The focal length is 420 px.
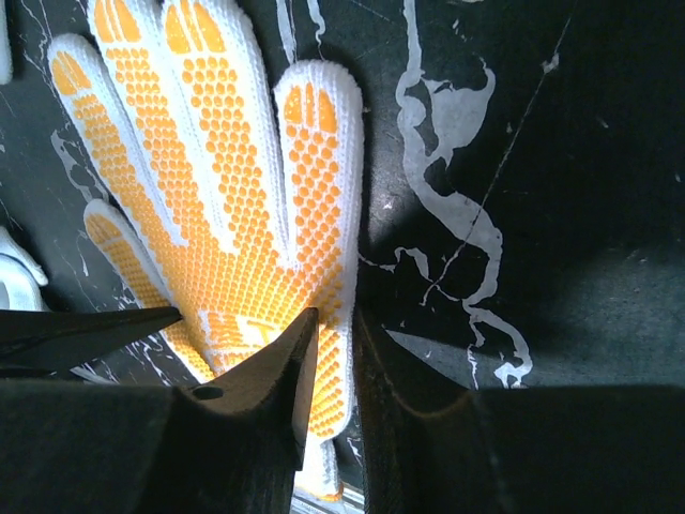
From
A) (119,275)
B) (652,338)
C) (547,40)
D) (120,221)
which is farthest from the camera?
(119,275)

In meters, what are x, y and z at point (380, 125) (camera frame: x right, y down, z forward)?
(0.010, -0.035, 0.108)

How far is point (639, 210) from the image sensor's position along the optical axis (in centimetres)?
8.9

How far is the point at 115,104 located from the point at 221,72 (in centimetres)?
5.3

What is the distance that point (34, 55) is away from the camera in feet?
0.52

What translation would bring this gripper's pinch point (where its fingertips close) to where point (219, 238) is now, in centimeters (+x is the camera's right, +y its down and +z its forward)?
(-4.3, -2.8, 0.7)

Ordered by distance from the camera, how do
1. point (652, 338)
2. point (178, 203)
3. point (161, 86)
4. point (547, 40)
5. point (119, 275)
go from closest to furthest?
point (547, 40)
point (652, 338)
point (161, 86)
point (178, 203)
point (119, 275)

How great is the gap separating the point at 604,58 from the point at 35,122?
21.6cm

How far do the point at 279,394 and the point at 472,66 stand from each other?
0.08 metres

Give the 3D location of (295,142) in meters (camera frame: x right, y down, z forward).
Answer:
(-0.013, -0.033, 0.116)

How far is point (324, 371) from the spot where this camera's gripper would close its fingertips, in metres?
0.03

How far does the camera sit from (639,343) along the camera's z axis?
0.348 ft

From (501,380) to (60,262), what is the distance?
0.26 metres

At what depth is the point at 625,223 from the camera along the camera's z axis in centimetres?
9.2

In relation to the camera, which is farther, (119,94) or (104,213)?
(104,213)

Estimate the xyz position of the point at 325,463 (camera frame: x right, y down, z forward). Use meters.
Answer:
(-0.009, 0.103, 0.214)

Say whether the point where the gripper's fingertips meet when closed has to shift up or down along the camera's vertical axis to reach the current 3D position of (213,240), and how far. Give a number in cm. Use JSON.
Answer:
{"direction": "up", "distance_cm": 2.8}

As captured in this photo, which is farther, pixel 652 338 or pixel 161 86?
pixel 161 86

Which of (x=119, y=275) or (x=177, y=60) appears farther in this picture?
(x=119, y=275)

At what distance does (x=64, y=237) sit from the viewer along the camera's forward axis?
23.6 centimetres

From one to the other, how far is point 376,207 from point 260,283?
5.9cm

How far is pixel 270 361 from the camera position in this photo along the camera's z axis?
9.3cm

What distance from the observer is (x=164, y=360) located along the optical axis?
26.4cm

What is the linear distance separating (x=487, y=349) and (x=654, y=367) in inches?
1.68

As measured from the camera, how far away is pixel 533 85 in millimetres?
86

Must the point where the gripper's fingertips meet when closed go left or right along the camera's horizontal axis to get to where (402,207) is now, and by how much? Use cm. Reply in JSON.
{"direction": "right", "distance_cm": 1.9}

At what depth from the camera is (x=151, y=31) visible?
0.395ft
